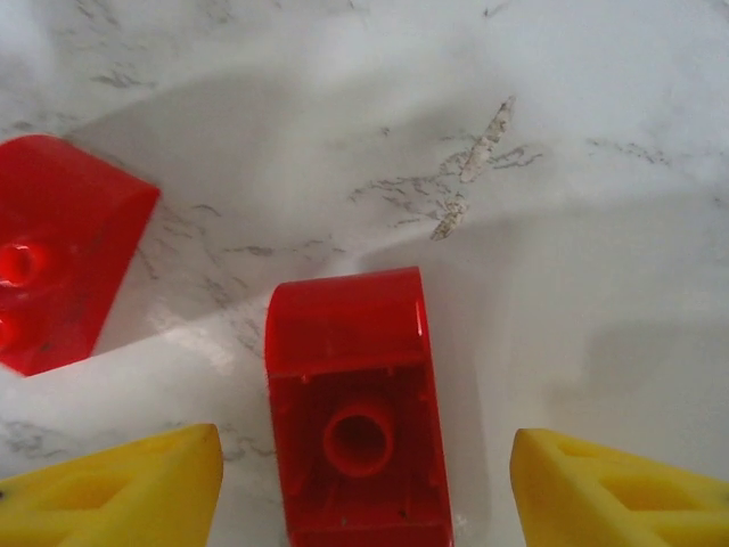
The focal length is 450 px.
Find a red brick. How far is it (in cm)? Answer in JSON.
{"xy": [351, 343], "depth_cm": 8.5}
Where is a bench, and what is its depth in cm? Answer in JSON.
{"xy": [592, 171], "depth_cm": 9.9}
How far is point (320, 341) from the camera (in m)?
0.085
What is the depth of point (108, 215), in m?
0.097
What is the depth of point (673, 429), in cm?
9.9
